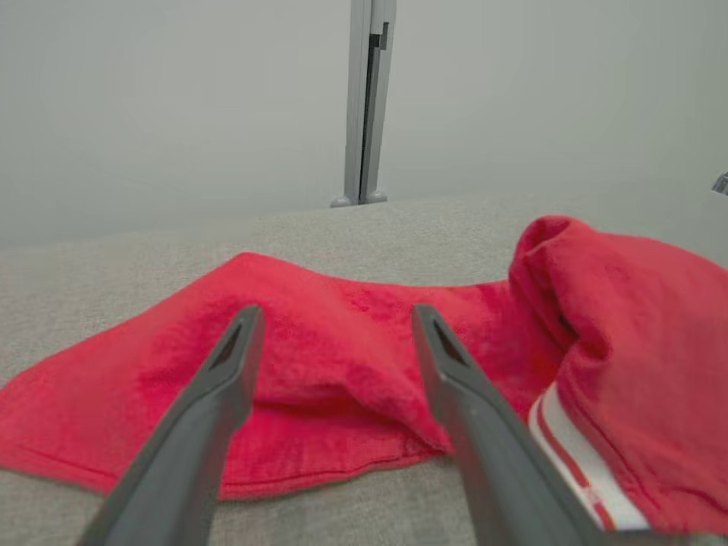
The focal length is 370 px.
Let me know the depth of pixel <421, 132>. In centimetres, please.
64.3 centimeters
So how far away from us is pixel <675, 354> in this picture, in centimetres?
11.9 centimeters
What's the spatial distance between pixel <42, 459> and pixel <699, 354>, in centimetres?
24.4 centimeters
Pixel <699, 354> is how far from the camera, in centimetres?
12.3 centimeters
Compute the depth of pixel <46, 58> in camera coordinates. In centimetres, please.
40.1 centimeters
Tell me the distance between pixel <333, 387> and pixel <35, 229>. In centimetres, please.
59.0 centimeters
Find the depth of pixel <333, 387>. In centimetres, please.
14.6 centimeters
